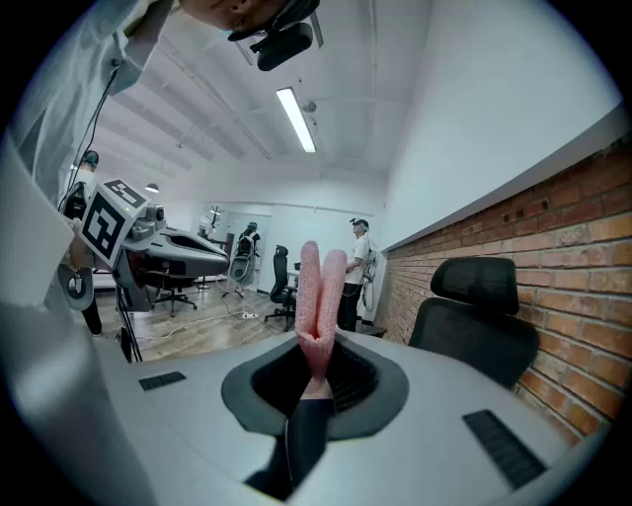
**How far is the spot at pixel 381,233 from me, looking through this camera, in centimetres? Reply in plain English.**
The range from the camera to the spot at pixel 381,233 is 264.8 centimetres.

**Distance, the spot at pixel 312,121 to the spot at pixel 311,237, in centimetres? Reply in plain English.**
In the real scene, the spot at pixel 312,121 and the spot at pixel 311,237 are separated by 214.4 centimetres, point to point.

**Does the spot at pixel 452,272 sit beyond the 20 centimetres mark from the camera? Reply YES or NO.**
YES.

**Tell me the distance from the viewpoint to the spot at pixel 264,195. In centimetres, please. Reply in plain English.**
The range from the camera to the spot at pixel 264,195 is 335.9 centimetres.

